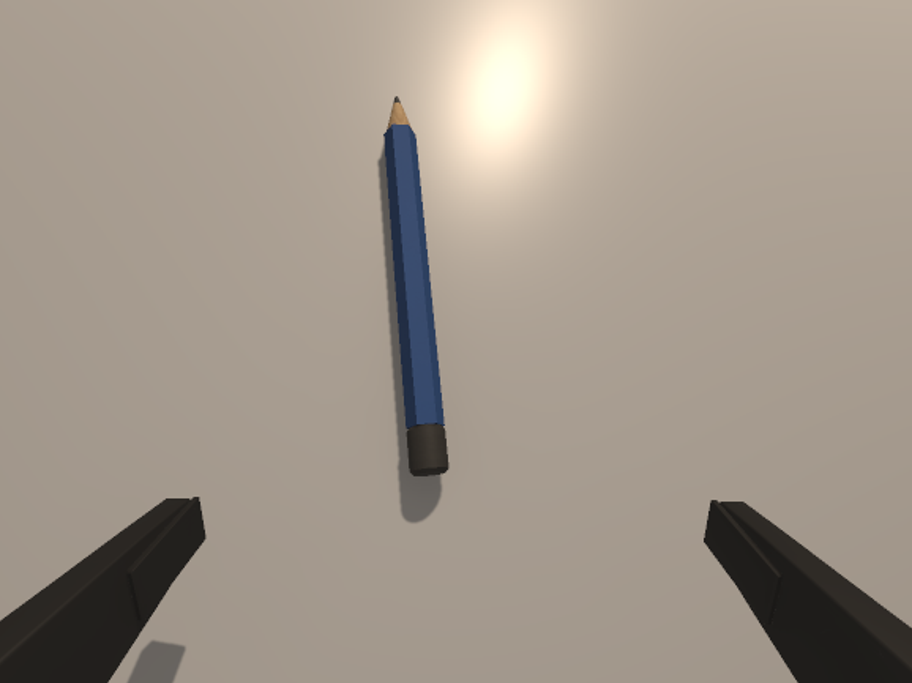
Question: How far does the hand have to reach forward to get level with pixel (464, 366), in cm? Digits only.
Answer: 5

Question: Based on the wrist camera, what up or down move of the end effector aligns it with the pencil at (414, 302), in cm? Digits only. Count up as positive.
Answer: +4

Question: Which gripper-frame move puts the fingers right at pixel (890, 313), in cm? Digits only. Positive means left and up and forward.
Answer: (-15, +3, +8)

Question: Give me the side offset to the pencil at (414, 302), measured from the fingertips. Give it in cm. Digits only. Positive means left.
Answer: +1

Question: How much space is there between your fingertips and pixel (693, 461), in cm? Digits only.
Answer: 8

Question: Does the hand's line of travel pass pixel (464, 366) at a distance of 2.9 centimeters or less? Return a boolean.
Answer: true

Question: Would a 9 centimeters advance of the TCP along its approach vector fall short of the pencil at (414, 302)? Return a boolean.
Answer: false

